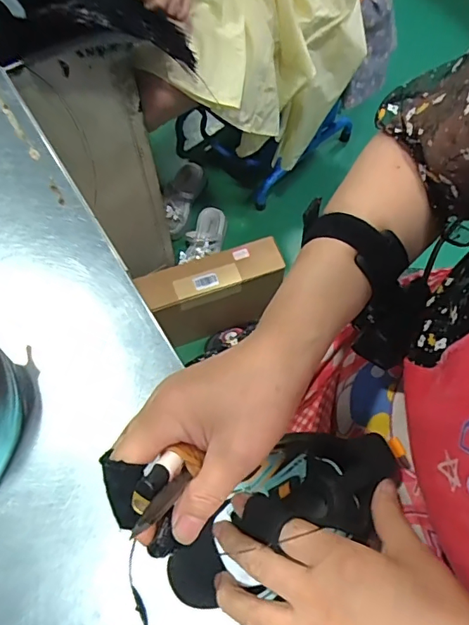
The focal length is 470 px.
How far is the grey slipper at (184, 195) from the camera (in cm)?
131.4
